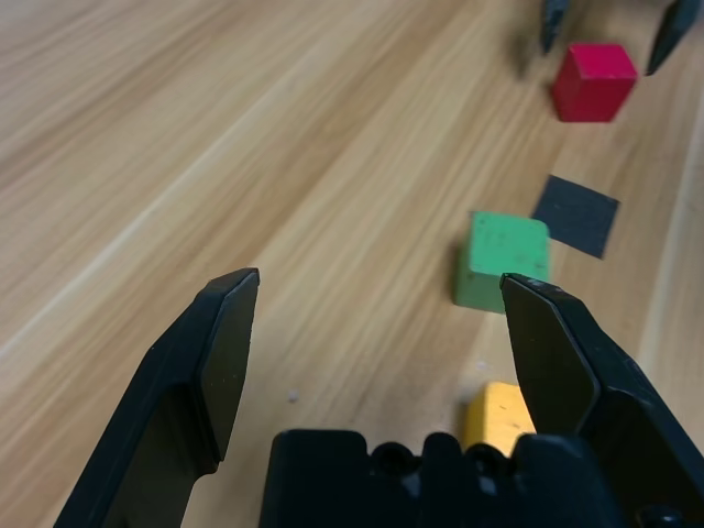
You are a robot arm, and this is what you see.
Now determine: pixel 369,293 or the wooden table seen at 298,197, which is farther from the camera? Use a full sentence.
Given pixel 369,293 and the wooden table seen at 298,197, the farther one from the lens is the wooden table seen at 298,197.
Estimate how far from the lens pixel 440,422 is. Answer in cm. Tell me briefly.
Pixel 440,422 sits 21.3 cm from the camera.
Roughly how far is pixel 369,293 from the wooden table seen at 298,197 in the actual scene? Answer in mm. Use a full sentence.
The real-world distance between pixel 369,293 and the wooden table seen at 298,197 is approximately 87 mm.
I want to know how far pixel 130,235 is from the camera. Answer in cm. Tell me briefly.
Pixel 130,235 sits 27.9 cm from the camera.
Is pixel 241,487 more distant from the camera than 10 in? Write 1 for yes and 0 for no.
0
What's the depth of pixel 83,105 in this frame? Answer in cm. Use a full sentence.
Seen from the camera, pixel 83,105 lies at a depth of 35.1 cm.
